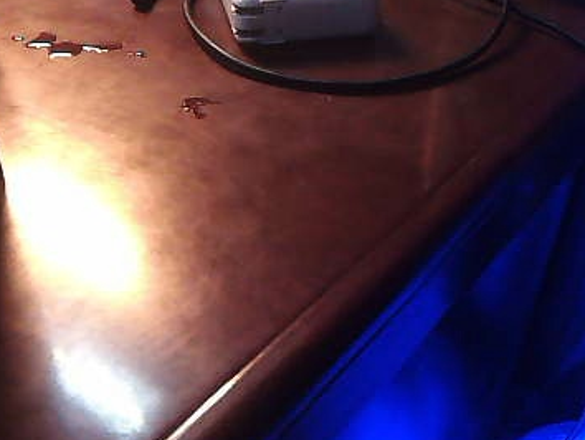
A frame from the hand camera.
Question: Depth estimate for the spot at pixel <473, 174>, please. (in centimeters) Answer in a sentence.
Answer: In camera coordinates, the spot at pixel <473, 174> has a depth of 32.0 cm.

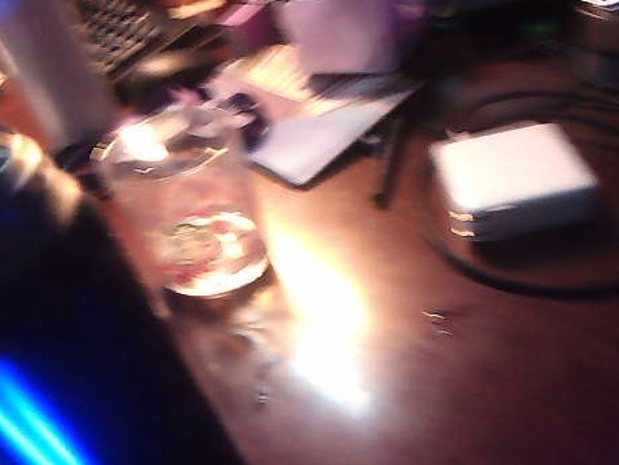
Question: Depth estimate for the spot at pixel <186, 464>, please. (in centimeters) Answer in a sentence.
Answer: In camera coordinates, the spot at pixel <186, 464> has a depth of 20.6 cm.

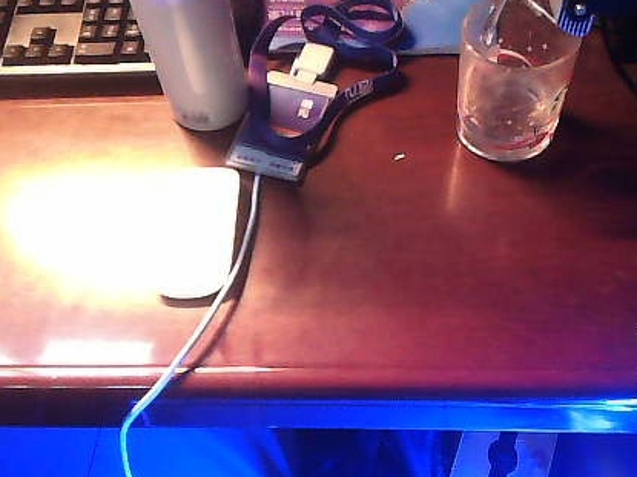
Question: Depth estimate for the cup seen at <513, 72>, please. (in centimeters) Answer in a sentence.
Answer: In camera coordinates, the cup seen at <513, 72> has a depth of 43.8 cm.

